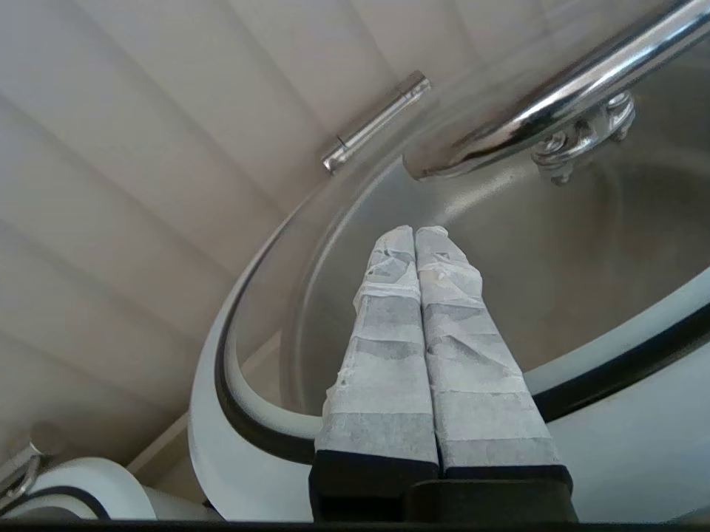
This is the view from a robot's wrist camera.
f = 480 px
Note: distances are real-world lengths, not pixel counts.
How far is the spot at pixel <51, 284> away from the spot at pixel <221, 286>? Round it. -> 13 cm.
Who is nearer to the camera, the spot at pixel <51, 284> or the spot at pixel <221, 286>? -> The spot at pixel <51, 284>.
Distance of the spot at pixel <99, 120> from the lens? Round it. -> 33 cm.
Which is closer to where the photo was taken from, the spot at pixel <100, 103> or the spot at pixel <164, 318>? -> The spot at pixel <100, 103>.
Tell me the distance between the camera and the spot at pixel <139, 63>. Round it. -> 32 cm.
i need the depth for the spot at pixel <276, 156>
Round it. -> 39 cm.
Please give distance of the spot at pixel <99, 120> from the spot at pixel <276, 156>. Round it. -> 12 cm.
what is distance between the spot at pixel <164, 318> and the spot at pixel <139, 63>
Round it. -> 21 cm.
